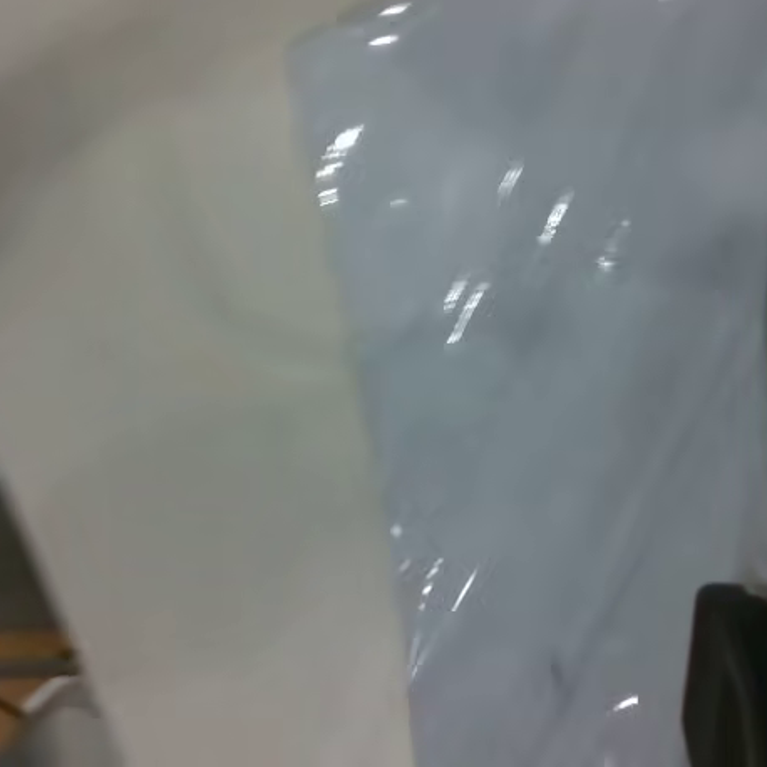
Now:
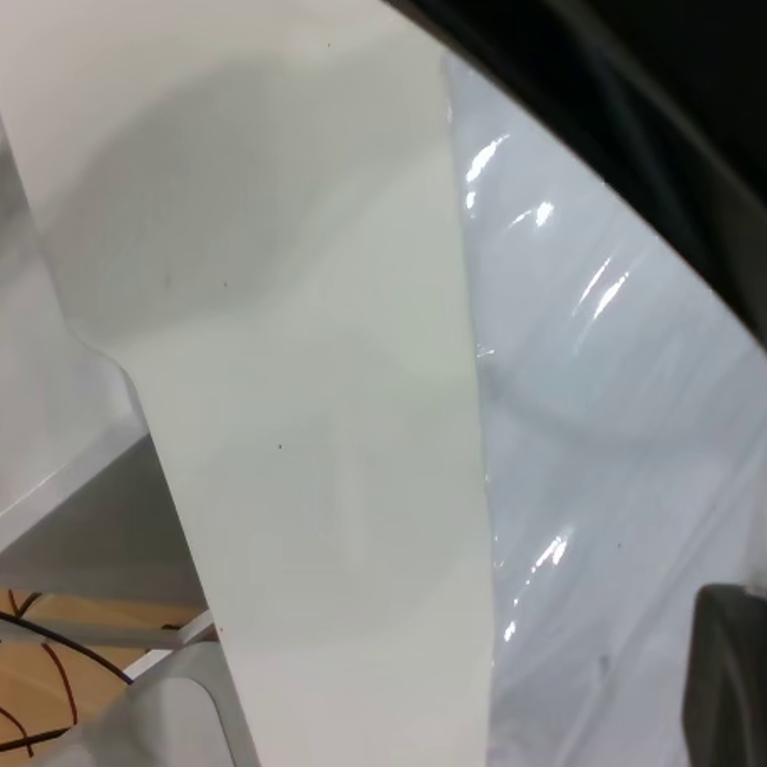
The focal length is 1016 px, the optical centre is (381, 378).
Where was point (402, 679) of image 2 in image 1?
[276, 687]
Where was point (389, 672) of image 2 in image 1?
[263, 682]
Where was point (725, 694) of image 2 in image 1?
on the gripper
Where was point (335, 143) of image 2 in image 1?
[172, 147]
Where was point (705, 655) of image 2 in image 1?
on the gripper
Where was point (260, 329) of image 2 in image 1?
[109, 343]
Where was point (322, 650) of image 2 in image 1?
[194, 667]
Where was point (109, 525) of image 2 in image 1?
out of view
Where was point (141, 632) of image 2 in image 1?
[36, 660]
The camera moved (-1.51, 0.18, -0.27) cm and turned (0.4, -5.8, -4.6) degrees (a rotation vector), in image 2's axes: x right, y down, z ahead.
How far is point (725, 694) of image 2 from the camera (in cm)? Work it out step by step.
Same point in image 1: it moves with the camera, so can't triangulate
Depth ~ 10.0 cm
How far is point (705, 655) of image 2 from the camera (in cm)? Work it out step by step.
Same point in image 1: it moves with the camera, so can't triangulate
Depth ~ 11.5 cm
